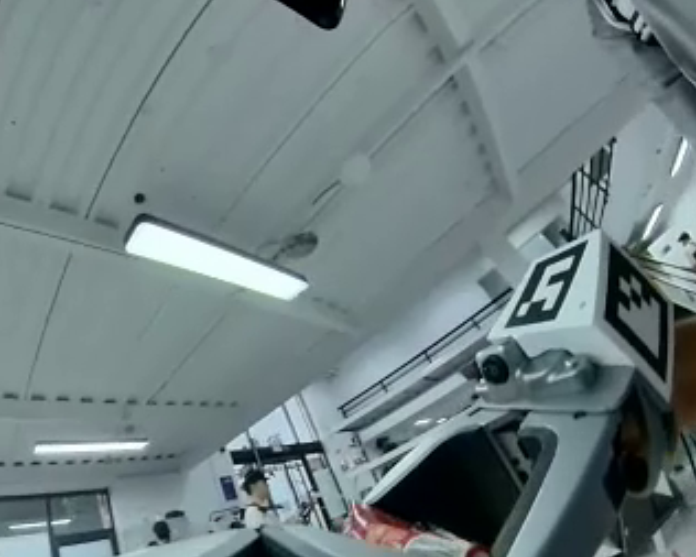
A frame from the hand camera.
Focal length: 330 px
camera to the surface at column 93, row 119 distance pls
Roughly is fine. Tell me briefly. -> Measured from the camera, the surface at column 93, row 119 is 49 in away.
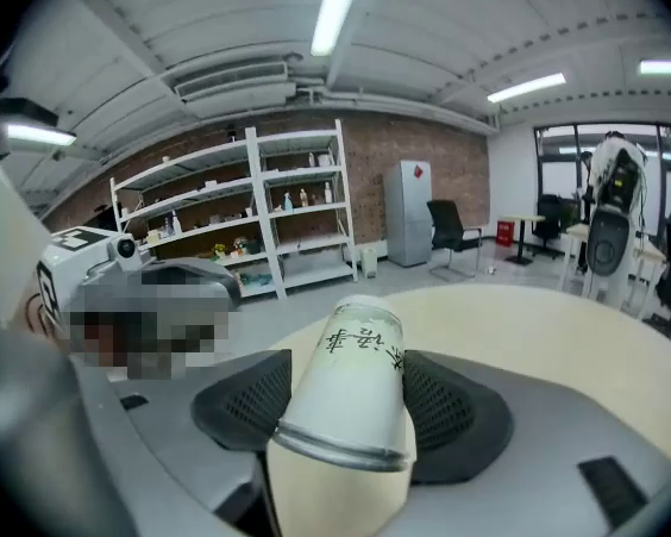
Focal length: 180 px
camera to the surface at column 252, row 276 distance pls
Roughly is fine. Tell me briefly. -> Measured from the camera, the surface at column 252, row 276 is 104 in away.
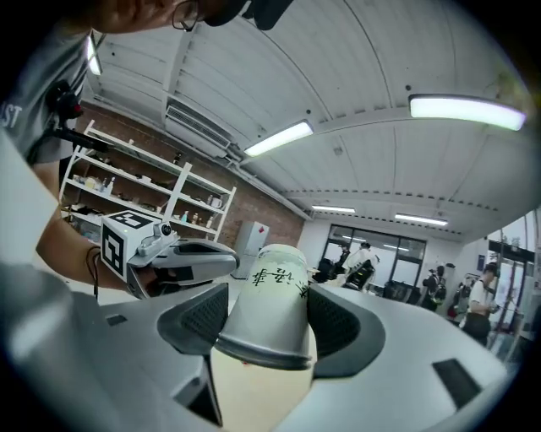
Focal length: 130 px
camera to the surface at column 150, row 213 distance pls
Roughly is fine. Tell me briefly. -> Measured from the camera, the surface at column 150, row 213 is 65 in away.
